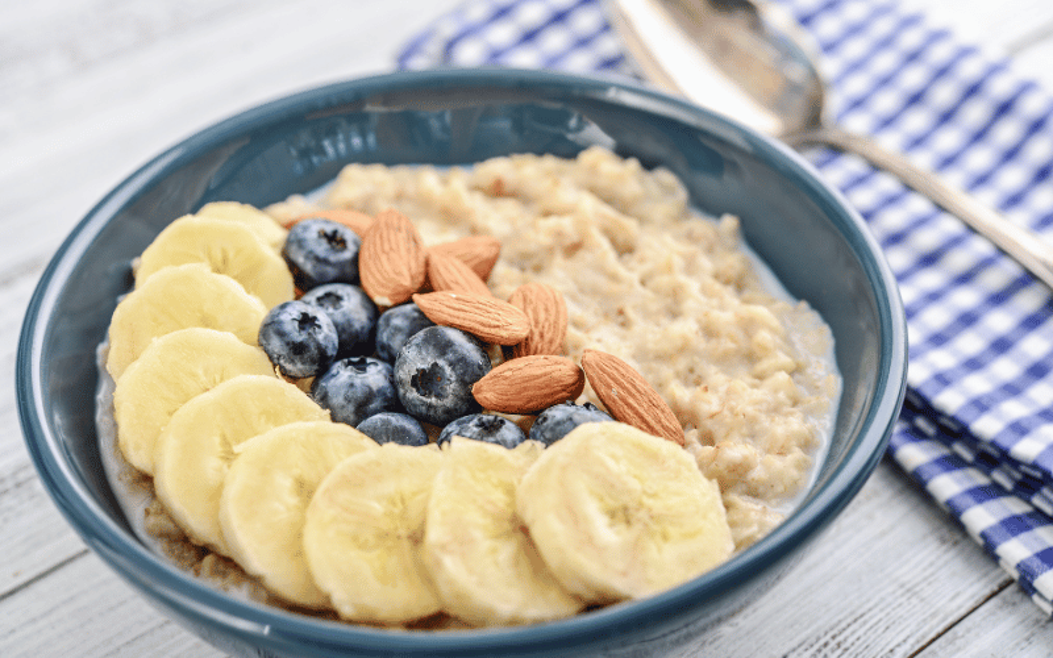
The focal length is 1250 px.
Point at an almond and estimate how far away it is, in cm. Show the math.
Pixel: (475, 315)
Edges: (413, 299), (529, 329)
Apparent size = √((529 - 413)² + (329 - 299)²) = 120 px
Physical size ≈ 2.0 cm
Distance = focal length × physical size / apparent size = 1250 × 2.0 / 120 = 20.8 cm
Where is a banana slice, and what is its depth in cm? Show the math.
Pixel: (621, 512)
Edges: (521, 483), (732, 546)
Apparent size = √((732 - 521)² + (546 - 483)²) = 220 px
Physical size ≈ 3.1 cm
Distance = focal length × physical size / apparent size = 1250 × 3.1 / 220 = 17.6 cm
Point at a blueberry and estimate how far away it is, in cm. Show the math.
Pixel: (440, 374)
Edges: (423, 421), (456, 329)
Apparent size = √((456 - 423)² + (421 - 329)²) = 98 px
Physical size ≈ 1.6 cm
Distance = focal length × physical size / apparent size = 1250 × 1.6 / 98 = 20.4 cm
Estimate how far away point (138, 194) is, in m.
0.227
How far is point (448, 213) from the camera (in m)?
0.246
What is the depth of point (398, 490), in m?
0.180
